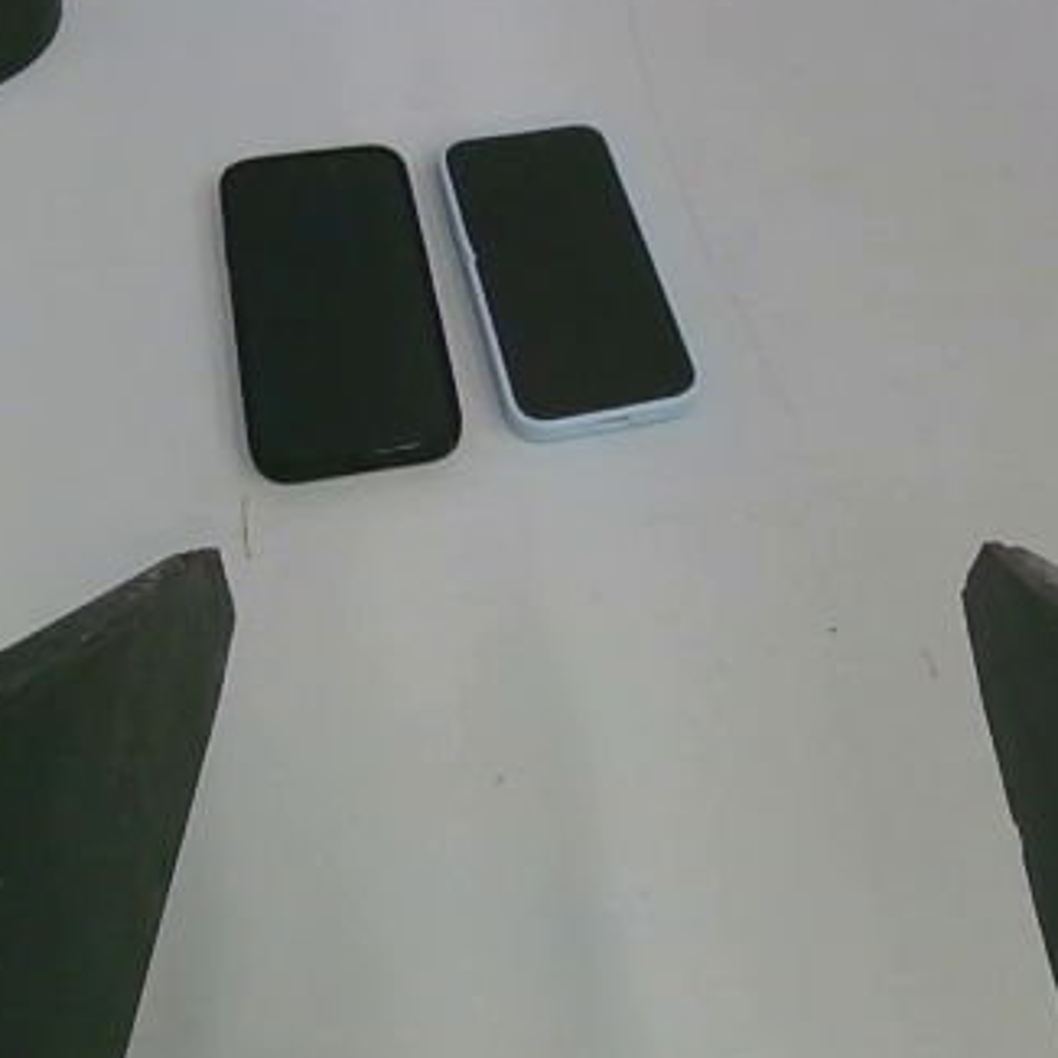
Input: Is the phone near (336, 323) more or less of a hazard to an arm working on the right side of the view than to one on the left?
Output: Less
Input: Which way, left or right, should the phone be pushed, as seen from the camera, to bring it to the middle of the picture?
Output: Right
